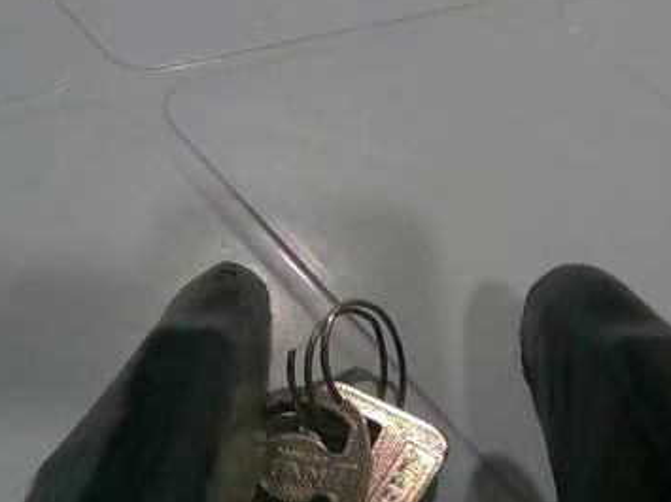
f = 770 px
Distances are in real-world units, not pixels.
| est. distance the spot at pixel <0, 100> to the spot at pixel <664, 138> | 14.6 cm |
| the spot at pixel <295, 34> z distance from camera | 17.6 cm |
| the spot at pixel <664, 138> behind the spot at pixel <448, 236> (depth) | 3.8 cm |
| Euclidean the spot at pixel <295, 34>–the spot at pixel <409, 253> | 6.5 cm |
